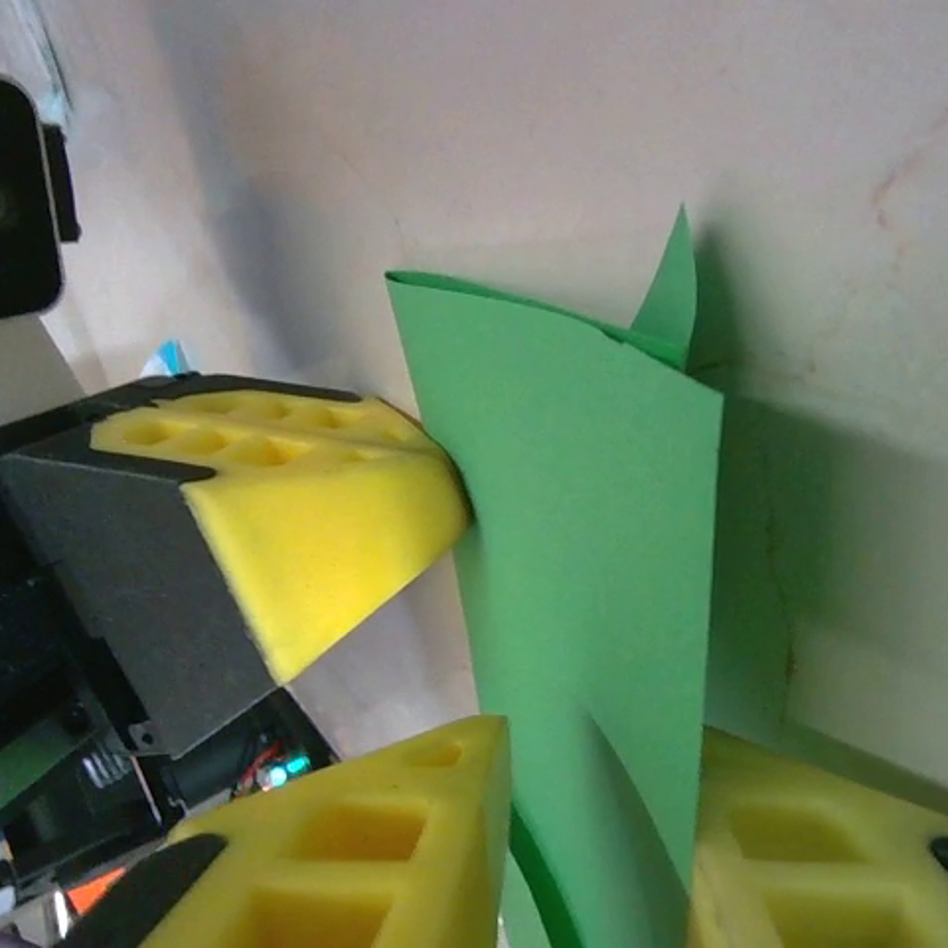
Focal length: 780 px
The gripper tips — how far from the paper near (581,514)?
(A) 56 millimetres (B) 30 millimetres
B
